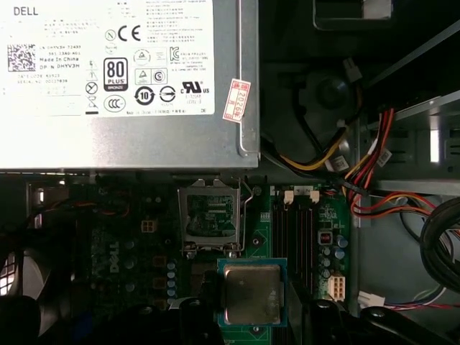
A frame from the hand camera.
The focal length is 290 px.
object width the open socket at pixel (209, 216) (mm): 48
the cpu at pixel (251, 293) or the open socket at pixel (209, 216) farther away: open socket
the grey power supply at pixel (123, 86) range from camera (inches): 4
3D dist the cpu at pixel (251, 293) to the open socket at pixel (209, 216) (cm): 10
